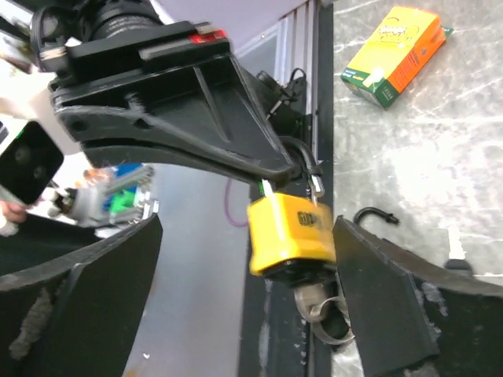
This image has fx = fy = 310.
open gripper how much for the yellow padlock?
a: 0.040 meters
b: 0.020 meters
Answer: a
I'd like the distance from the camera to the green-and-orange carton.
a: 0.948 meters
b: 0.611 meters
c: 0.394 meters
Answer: c
